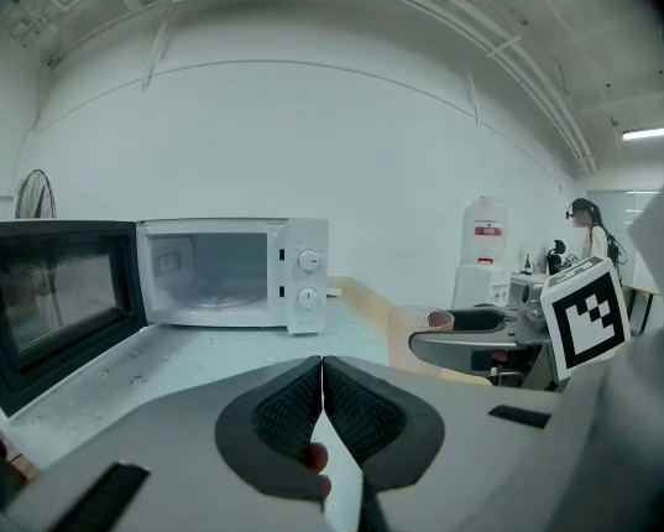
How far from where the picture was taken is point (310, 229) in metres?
0.35

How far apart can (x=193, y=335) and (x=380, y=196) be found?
110.9cm

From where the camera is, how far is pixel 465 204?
124.5cm

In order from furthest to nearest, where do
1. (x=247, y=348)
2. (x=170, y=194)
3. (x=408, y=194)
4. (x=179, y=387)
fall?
(x=408, y=194)
(x=170, y=194)
(x=247, y=348)
(x=179, y=387)

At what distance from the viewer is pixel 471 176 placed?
4.063 feet

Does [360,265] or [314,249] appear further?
[360,265]

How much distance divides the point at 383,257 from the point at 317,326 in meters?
0.84

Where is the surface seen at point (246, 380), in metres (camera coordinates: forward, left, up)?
(0.074, 0.039, -0.054)

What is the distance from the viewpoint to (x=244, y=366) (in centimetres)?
26.7

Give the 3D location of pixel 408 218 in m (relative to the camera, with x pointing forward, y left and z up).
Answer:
(1.135, -0.490, 0.302)

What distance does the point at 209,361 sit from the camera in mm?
261

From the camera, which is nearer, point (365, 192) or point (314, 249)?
point (314, 249)

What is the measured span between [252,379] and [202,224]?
357 millimetres

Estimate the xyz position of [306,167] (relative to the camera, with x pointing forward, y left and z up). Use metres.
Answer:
(0.953, 0.137, 0.545)

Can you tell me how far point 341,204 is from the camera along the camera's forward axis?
1026 mm

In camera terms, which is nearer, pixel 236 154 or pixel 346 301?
pixel 346 301

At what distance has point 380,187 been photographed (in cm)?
106.7

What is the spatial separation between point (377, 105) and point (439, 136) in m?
0.52

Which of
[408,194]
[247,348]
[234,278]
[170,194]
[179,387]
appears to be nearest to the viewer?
[179,387]

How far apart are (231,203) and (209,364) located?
2.856 feet

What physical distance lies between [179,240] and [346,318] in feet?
1.80

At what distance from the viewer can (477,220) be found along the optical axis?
3.747 feet

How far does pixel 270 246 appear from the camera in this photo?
1.184ft
